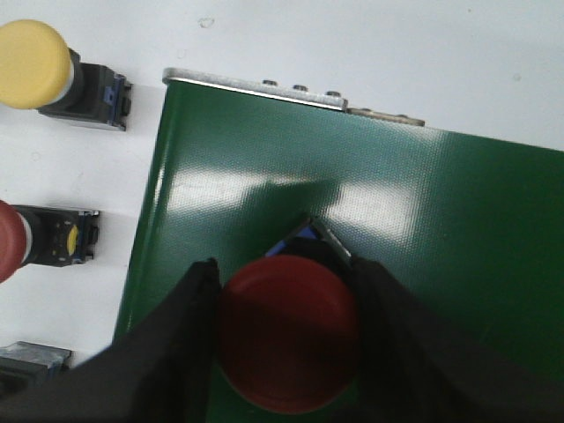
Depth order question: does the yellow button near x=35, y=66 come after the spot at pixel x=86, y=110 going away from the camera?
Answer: no
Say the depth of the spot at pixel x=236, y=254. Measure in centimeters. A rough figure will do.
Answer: 18
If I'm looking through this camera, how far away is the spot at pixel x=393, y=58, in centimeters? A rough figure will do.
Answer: 25
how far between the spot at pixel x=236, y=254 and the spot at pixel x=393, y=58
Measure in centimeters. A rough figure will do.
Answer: 15
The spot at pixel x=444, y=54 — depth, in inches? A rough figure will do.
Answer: 10
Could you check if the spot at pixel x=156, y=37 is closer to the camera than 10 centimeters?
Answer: no
